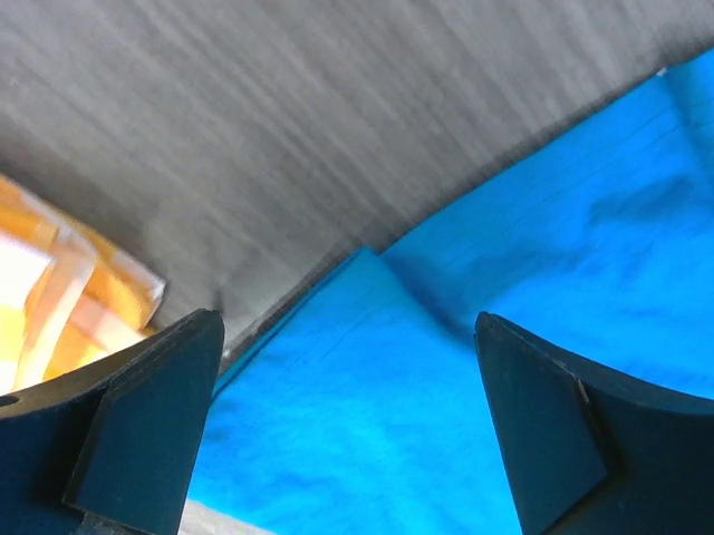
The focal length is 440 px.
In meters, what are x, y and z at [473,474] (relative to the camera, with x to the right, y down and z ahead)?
(0.053, 0.095, 0.201)

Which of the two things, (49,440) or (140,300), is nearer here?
(49,440)

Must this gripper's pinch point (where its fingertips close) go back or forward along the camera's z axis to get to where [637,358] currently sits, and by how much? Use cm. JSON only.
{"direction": "forward", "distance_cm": 2.9}

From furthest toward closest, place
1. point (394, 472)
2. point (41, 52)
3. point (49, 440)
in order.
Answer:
point (394, 472)
point (41, 52)
point (49, 440)

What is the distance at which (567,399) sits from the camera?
8.7 cm

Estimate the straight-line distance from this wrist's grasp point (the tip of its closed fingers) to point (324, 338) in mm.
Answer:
14

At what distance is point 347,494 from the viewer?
199 mm

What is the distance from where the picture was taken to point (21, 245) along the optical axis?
0.346 feet

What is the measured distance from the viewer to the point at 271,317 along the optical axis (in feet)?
0.518

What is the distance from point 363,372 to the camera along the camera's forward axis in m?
0.168

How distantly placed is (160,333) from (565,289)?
0.454 feet

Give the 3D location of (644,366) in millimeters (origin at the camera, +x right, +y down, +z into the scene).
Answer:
(119, 40, 180)

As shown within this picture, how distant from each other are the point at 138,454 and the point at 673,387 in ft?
0.678

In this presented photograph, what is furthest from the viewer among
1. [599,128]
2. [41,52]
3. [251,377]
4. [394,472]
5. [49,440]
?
[394,472]

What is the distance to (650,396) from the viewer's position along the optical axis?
78 millimetres

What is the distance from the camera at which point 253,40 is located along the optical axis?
120mm

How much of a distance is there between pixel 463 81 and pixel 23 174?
0.133 metres

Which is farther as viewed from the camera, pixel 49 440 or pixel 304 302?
pixel 304 302

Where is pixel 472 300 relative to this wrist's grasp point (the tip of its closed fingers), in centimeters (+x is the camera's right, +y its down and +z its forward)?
(4.5, -0.7, 1.2)

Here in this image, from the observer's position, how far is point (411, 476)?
19.8cm

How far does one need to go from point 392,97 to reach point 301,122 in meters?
0.028

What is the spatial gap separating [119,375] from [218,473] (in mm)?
99

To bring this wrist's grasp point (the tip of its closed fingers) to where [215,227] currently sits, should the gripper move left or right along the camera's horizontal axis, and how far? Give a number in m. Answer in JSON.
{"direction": "left", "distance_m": 0.043}

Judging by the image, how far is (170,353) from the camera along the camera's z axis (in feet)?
0.352

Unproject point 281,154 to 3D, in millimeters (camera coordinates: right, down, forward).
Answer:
(-23, -35, 134)

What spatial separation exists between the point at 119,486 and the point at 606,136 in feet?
0.534

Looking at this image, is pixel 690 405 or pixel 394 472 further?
pixel 394 472
